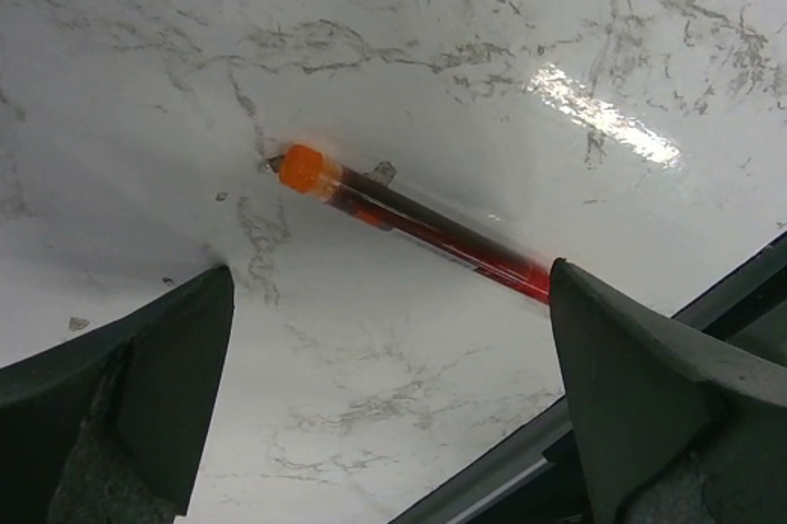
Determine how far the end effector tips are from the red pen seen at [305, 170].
4.0 centimeters.
